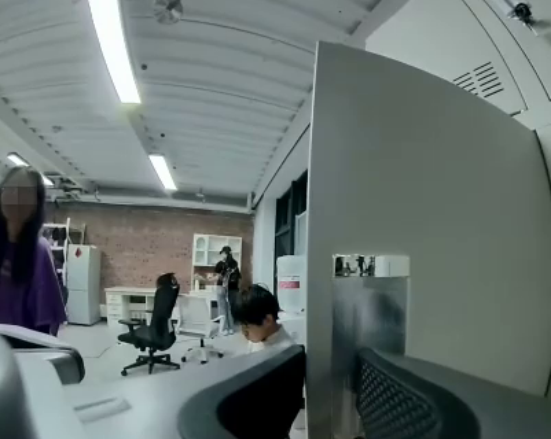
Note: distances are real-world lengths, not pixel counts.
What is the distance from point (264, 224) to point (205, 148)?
1.70 meters

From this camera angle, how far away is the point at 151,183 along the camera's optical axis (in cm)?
418.0

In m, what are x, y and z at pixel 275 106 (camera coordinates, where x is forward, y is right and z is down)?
(2.221, -0.044, -1.231)

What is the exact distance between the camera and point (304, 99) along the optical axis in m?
2.06

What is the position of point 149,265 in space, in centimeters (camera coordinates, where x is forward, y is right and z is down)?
(441.3, -280.6, 90.6)

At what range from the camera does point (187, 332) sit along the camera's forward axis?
2499mm

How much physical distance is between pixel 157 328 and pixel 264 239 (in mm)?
2404

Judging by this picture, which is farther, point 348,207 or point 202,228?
point 202,228

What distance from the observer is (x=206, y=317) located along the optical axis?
8.626 feet

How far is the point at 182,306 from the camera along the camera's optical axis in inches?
102.90

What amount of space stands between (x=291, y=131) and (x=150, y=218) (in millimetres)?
3808

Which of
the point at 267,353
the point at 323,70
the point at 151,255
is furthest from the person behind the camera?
the point at 151,255

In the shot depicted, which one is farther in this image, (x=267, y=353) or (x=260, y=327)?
(x=260, y=327)

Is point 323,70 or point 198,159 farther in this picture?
point 198,159

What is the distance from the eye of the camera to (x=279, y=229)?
12.700 ft

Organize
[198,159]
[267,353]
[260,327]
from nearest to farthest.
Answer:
[267,353], [260,327], [198,159]

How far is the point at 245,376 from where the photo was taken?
0.213ft

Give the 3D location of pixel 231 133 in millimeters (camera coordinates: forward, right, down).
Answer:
(2764, -597, -1115)

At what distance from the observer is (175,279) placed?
2378mm

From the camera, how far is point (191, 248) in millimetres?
4623

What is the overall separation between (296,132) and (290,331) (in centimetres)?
209.1

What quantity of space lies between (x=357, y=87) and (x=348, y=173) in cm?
6.3

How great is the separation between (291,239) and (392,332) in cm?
309.0
